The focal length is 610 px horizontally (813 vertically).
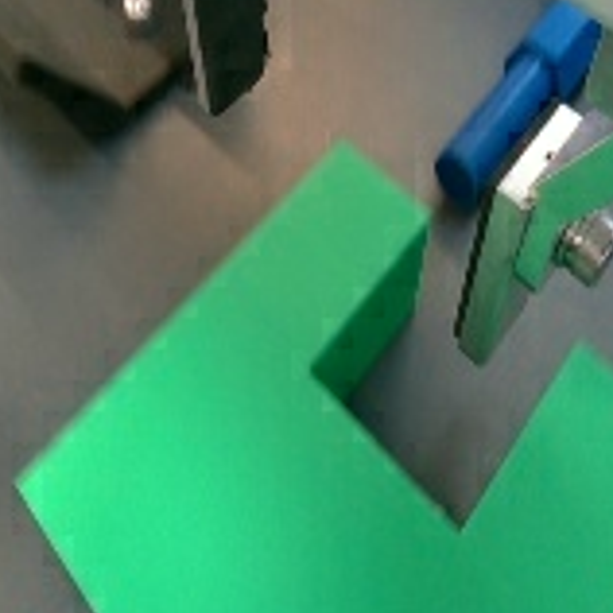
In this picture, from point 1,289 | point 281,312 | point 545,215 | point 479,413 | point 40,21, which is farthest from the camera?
point 40,21

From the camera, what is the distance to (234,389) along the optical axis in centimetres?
13.1

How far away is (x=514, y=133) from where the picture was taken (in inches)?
7.32

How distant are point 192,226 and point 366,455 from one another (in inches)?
3.60

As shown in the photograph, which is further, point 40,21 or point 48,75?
point 40,21

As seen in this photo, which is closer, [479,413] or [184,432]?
[184,432]

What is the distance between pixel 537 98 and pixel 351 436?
115 millimetres

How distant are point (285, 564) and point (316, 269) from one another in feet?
0.173

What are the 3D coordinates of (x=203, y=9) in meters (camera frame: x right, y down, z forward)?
(-0.024, -0.052, 0.141)

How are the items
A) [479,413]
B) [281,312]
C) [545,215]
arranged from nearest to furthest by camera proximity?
[545,215] → [281,312] → [479,413]

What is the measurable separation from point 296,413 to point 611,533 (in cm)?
6.4

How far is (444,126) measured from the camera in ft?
0.677

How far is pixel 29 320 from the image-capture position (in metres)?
0.175

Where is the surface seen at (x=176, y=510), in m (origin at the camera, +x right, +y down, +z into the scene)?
(-0.026, 0.030, 0.119)

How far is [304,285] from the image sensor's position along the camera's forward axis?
0.466 feet

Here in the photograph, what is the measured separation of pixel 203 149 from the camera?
20.4 cm

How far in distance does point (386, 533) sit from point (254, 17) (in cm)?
9.8

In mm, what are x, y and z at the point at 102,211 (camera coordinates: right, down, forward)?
(-65, -23, 193)

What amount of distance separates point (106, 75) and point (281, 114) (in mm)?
62

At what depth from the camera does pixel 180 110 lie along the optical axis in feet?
0.696

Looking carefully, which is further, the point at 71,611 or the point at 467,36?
the point at 467,36

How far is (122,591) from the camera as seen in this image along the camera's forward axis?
112 mm

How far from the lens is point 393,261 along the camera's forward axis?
145 mm
